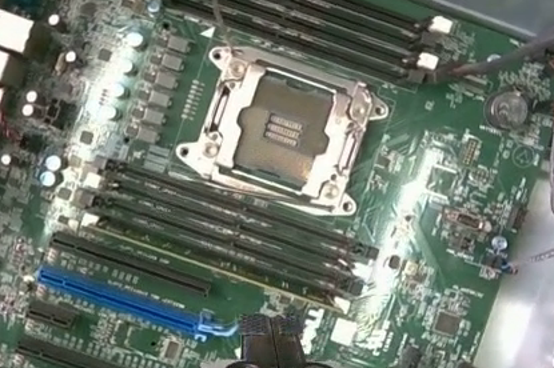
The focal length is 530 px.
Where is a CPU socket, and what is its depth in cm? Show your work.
Location: (285, 127)
Edge pixels: (210, 107), (356, 155)
Size in pixels = √((356 - 210)² + (155 - 107)²) = 154 px
Real size ≈ 8.4 cm
Depth = focal length · real size / size in pixels = 530 · 8.4 / 154 = 28.9 cm
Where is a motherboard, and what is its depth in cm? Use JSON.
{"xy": [231, 144], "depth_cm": 28.4}
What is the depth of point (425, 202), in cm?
29.1
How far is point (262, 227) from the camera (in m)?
0.288
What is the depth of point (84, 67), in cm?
28.9
